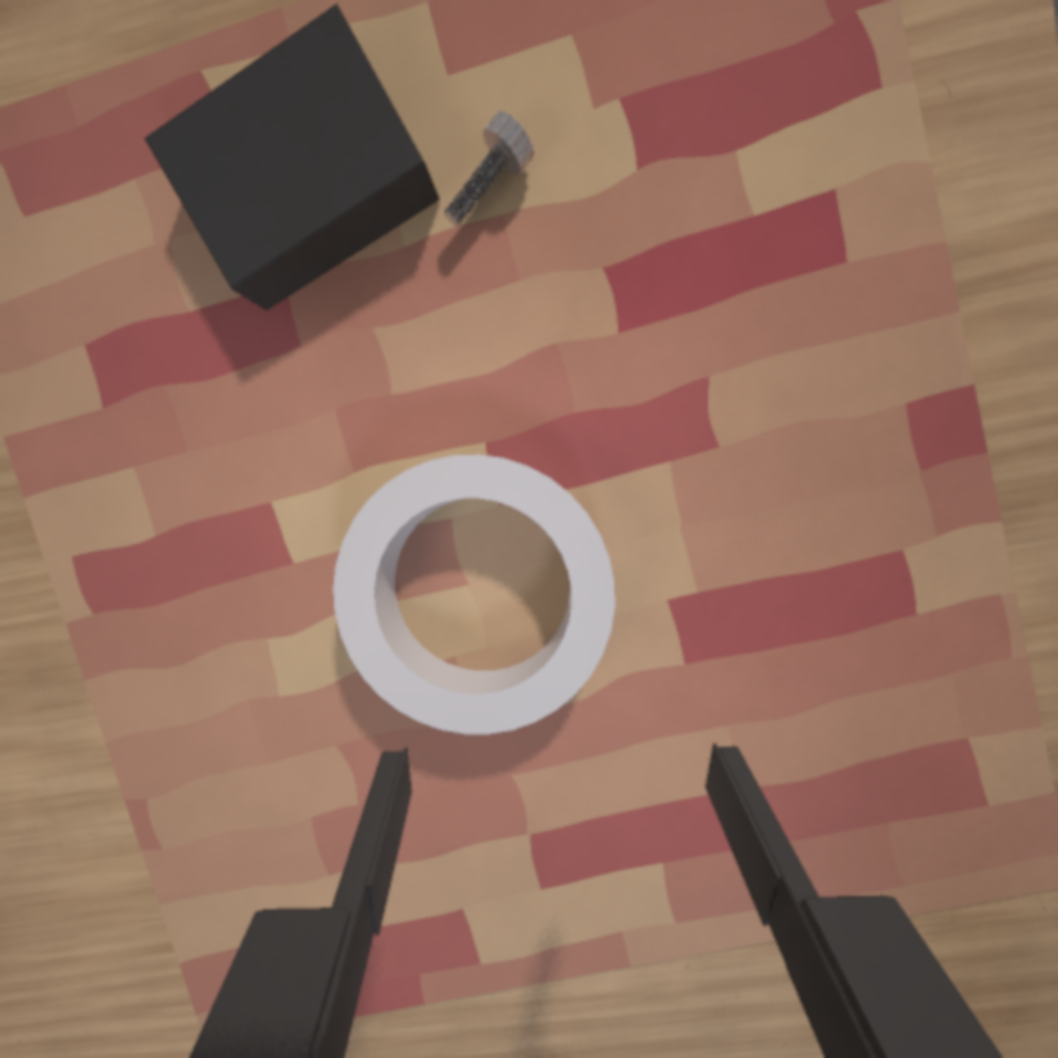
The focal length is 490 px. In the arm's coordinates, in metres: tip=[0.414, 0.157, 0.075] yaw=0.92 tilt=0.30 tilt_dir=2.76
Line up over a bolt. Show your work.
Bolt: at (503, 155)
Where the gripper would land: (559, 661)
Offset right in the image ≈ -0.022 m
Offset up in the image ≈ 0.191 m
Image right, in the arm's axes = (cos(yaw), sin(yaw)) = (cos(0.92), sin(0.92)) = (0.606, 0.796)
Image up, in the arm's axes = (-sin(yaw), cos(yaw)) = (-0.796, 0.606)
Move = offset right × image right + offset up × image up = -0.022 × (0.606, 0.796) + 0.191 × (-0.796, 0.606) = (-0.165, 0.098) m
Target = tip + move = (0.414, 0.157) + (-0.165, 0.098) = (0.249, 0.255) m
Distance to move = √((-0.165)² + 0.098²) = 0.192 m
Lined up before moving (within 0.02 m)? 0.192 ≥ 0.02, so no
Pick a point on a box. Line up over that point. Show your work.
Box: at (293, 163)
Where the gripper would land: (559, 661)
Offset right in the image ≈ -0.097 m
Offset up in the image ≈ 0.183 m
Image right, in the arm's axes = (cos(yaw), sin(yaw)) = (cos(0.92), sin(0.92)) = (0.606, 0.796)
Image up, in the arm's axes = (-sin(yaw), cos(yaw)) = (-0.796, 0.606)
Move = offset right × image right + offset up × image up = -0.097 × (0.606, 0.796) + 0.183 × (-0.796, 0.606) = (-0.204, 0.034) m
Target = tip + move = (0.414, 0.157) + (-0.204, 0.034) = (0.210, 0.191) m
Distance to move = √((-0.204)² + 0.034²) = 0.207 m
Lined up before moving (within 0.02 m)? 0.207 ≥ 0.02, so no
